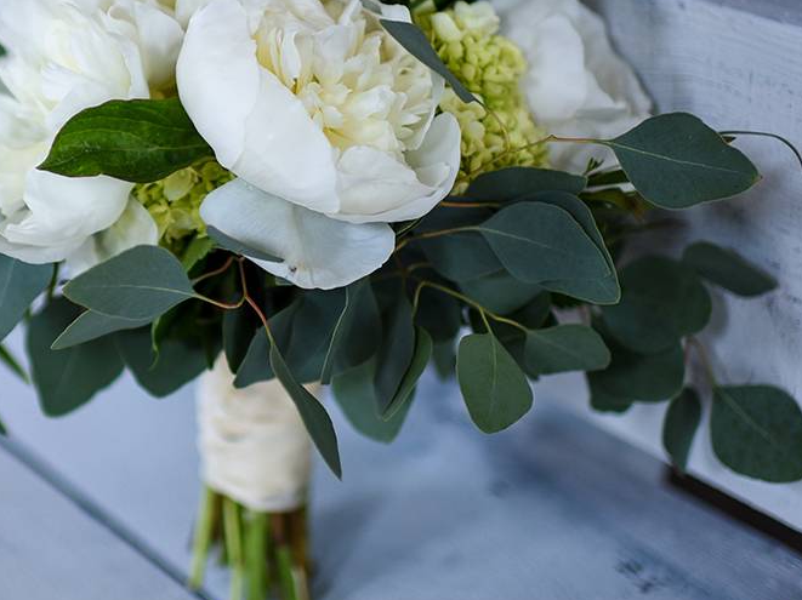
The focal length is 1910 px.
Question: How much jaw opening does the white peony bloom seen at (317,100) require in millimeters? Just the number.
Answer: 102

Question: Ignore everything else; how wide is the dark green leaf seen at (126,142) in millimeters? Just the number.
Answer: 27

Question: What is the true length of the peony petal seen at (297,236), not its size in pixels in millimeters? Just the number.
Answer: 65

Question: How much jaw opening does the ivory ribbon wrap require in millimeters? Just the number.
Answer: 46

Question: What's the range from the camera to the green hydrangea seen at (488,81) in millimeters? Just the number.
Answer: 696

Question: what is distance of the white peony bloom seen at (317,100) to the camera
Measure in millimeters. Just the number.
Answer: 635

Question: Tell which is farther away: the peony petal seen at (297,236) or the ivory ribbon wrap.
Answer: ivory ribbon wrap

